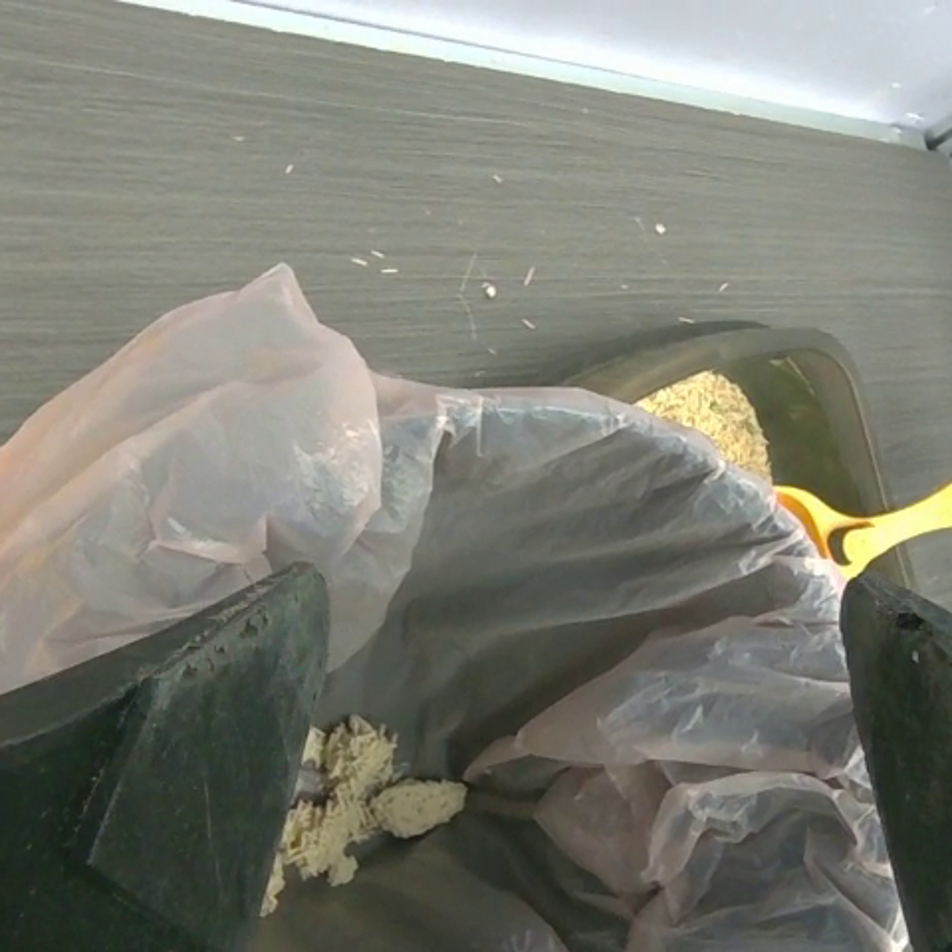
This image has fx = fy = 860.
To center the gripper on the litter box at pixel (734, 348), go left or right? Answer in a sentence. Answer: I'm going with right.
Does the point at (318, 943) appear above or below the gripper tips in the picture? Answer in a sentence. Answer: In the picture, the point at (318, 943) is below the gripper tips.
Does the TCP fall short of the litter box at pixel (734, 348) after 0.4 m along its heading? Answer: no
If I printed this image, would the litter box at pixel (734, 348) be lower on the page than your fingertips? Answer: No.
